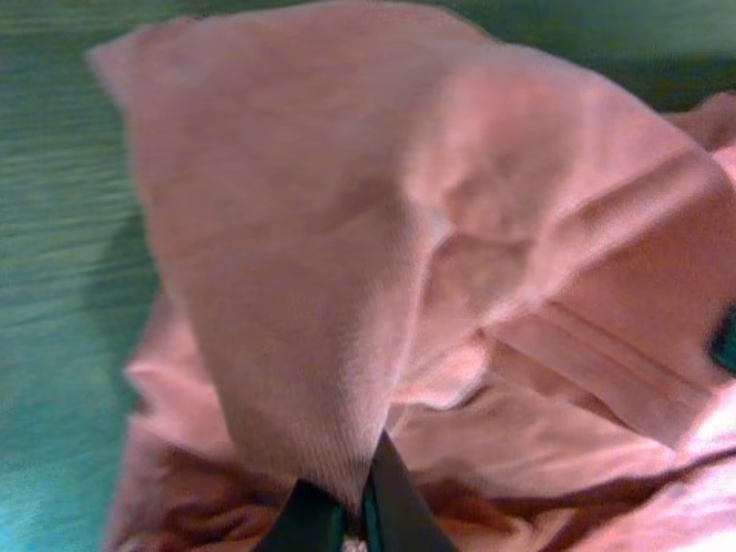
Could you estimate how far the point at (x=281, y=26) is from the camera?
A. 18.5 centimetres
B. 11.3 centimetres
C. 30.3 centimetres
A
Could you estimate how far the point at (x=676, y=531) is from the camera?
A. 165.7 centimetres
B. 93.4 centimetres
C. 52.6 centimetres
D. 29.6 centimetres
D
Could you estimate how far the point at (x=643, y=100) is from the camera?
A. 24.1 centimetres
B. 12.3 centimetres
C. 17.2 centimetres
A
